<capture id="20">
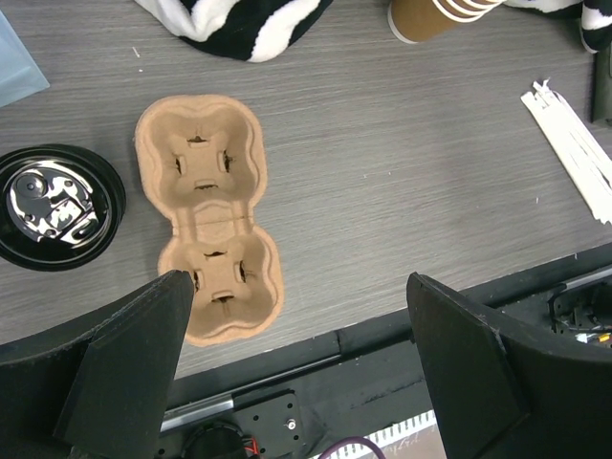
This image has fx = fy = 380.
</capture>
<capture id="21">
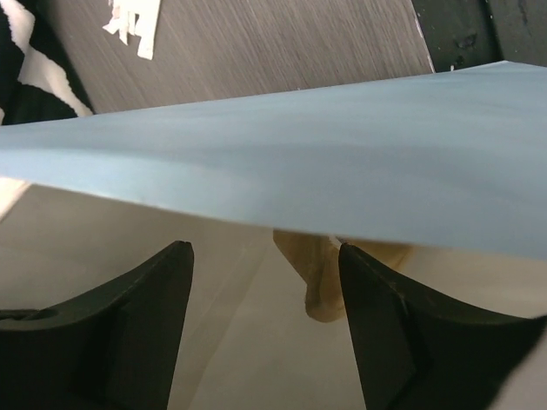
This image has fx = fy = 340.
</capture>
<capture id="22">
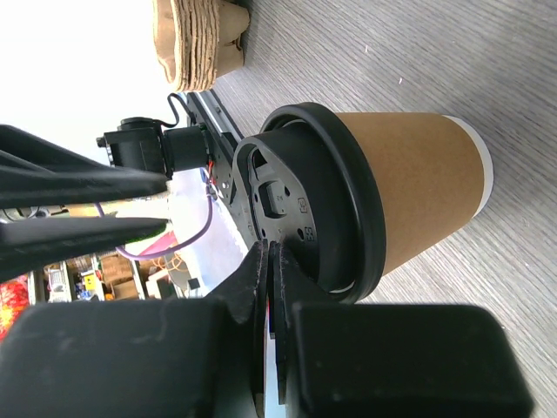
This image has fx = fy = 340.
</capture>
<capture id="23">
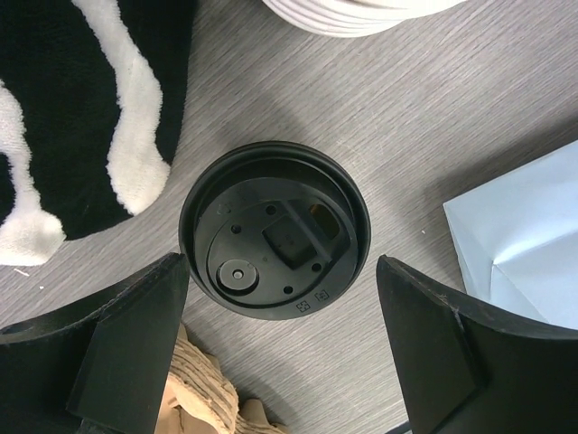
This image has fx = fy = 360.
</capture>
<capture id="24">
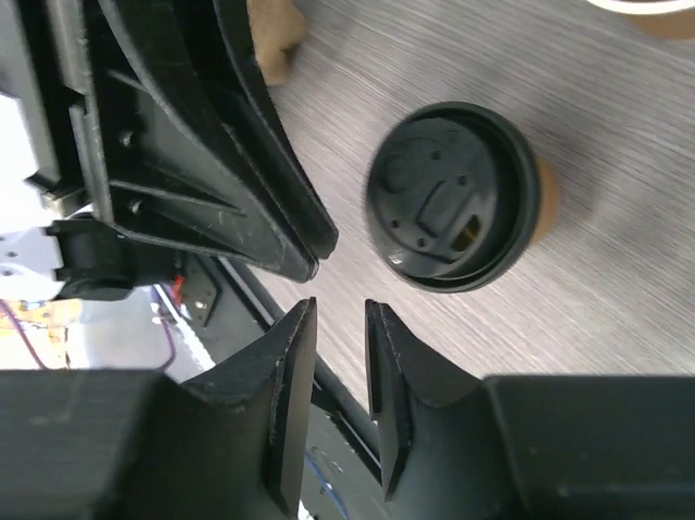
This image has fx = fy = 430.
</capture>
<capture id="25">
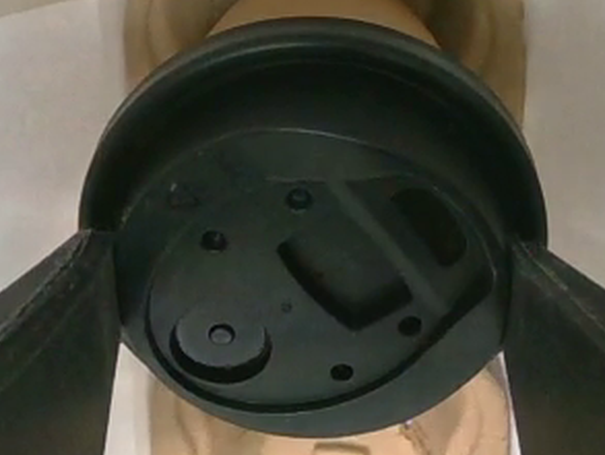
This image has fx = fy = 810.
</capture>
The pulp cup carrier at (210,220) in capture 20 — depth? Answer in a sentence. It's about 32.1cm away.
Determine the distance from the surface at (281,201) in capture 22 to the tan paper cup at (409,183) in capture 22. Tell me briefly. Around 4.8cm.
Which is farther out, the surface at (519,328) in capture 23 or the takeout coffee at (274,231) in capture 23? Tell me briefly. Farther: the takeout coffee at (274,231) in capture 23
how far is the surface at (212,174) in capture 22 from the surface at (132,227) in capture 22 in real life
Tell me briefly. Best guess: 40.1cm.
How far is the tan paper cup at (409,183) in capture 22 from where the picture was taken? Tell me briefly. Estimated at 12.5cm.
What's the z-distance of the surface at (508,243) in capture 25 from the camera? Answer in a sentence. The camera is 13.9cm from the surface at (508,243) in capture 25.
